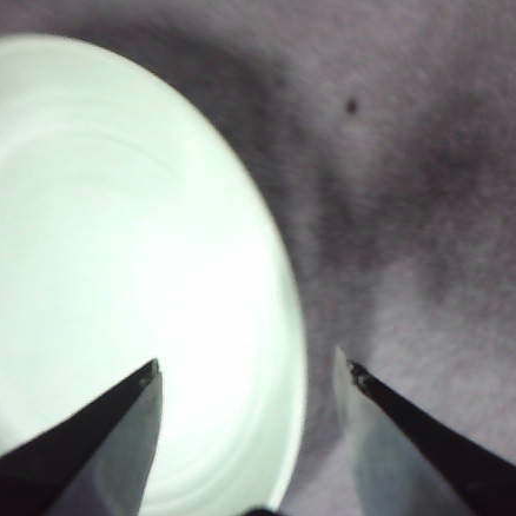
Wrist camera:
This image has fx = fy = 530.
Q: Test item: indicate whether the plate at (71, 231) is located left or right of the gripper.
A: Left
Q: How far does the TCP still need to travel forward to reach the level of the plate? No need to be exact.
A: 82 millimeters
Q: For the plate, give the up-or-down offset from the gripper's boresight in the wrist image. No need to be exact.
A: Up: 12 millimeters
